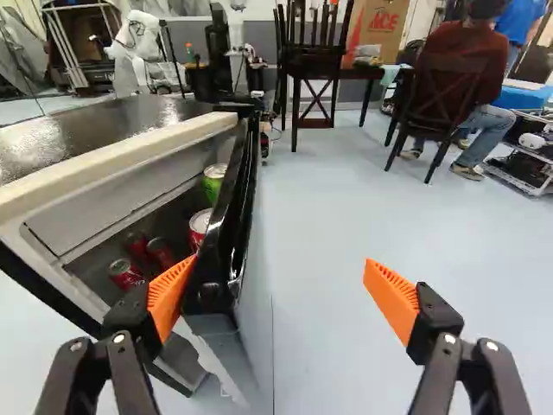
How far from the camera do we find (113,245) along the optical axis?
527 mm

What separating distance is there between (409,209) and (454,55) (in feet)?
3.540

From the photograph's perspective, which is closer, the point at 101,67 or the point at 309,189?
the point at 309,189

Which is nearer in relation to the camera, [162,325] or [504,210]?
[162,325]

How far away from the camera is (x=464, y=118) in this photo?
4.832ft

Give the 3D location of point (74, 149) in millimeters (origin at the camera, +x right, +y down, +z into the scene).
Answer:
(-314, -100, 298)

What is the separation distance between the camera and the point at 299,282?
1.019 metres

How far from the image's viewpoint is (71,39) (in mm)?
3566

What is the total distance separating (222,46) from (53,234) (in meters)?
2.522

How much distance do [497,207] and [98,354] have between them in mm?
2247

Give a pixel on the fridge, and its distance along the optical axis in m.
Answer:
(111, 160), 0.280 m

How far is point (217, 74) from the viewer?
2.352 m

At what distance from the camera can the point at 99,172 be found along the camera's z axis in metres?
0.273

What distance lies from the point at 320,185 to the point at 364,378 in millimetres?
1307

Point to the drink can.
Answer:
(215, 180)

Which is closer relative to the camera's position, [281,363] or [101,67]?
[281,363]

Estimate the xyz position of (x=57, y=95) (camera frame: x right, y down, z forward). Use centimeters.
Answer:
(-515.5, -273.1, 442.6)

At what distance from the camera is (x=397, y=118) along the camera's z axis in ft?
7.560

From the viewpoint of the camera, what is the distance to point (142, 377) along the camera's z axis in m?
0.085
